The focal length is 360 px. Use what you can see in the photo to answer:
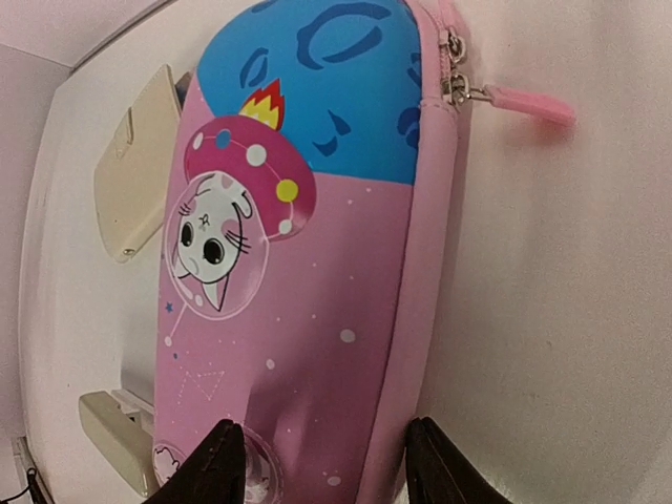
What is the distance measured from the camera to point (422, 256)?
0.09 meters

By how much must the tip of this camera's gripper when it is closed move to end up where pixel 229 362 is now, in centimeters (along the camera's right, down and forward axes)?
(-3.2, -1.8, 0.8)

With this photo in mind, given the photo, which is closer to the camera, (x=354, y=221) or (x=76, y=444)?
(x=354, y=221)

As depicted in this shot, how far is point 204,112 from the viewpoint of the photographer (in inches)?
4.37

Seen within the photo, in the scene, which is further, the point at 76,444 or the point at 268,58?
the point at 76,444

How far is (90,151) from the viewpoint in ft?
0.96

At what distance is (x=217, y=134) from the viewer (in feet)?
0.35

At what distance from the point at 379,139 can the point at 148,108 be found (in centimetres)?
15.8

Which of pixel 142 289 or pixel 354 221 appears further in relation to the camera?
pixel 142 289

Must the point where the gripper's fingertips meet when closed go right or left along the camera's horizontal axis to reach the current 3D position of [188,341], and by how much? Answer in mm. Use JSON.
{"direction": "left", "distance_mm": 49}

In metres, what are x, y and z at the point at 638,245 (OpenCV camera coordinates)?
(0.089, -0.002, 0.077)

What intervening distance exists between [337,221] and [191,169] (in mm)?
57

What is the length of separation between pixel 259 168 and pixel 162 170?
0.10 metres

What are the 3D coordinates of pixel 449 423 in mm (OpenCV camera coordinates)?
(39, 55, 103)

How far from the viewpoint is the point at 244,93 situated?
0.10 metres

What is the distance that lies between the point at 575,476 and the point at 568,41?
14.1cm

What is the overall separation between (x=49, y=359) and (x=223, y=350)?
40.0cm

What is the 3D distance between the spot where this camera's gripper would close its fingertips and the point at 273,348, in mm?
31

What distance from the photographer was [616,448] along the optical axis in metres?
0.07

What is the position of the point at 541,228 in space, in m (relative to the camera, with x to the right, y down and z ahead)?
(0.063, -0.007, 0.094)

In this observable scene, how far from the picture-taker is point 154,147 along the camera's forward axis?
0.566ft

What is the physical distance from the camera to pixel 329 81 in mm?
88

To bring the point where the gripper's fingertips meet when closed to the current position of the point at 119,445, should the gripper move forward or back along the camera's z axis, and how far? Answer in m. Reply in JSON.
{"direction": "forward", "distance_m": 0.048}

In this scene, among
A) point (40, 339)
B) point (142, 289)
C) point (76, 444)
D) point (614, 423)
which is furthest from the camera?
point (40, 339)

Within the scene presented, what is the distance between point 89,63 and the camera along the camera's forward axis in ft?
1.18

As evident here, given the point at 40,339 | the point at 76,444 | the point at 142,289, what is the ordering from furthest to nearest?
the point at 40,339 > the point at 76,444 > the point at 142,289
